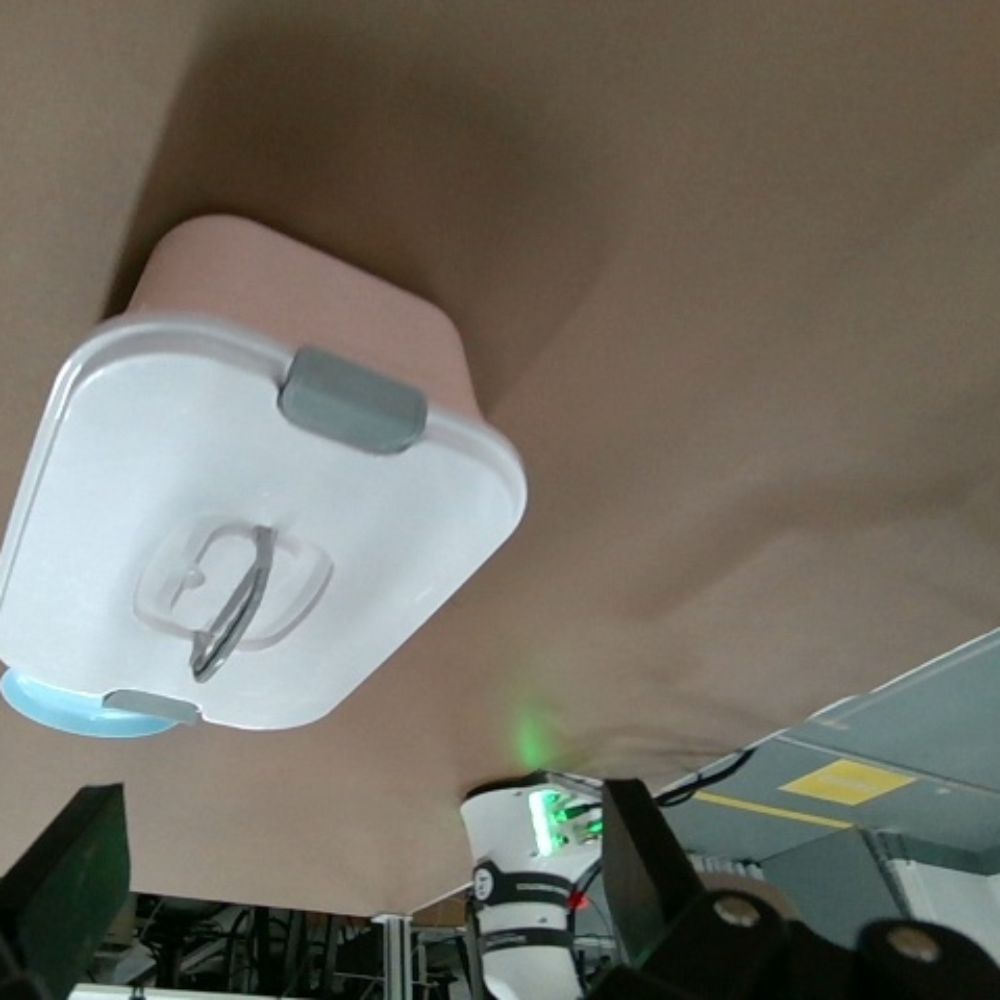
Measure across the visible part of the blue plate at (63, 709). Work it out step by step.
True size ~ 16.1 cm
Edges: (0, 688), (145, 735)
Size in pixels = sqrt((145 - 0)**2 + (735 - 688)**2) = 152 px
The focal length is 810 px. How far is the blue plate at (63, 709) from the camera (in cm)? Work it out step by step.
Depth = focal length * true size / size in pixels = 810 * 16.1 / 152 = 85.8 cm
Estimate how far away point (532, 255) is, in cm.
47.6
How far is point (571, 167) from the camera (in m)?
0.436
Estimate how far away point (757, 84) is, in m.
0.406
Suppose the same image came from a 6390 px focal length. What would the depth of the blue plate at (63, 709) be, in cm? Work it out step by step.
Depth = focal length * true size / size in pixels = 6390 * 16.1 / 152 = 676.8 cm
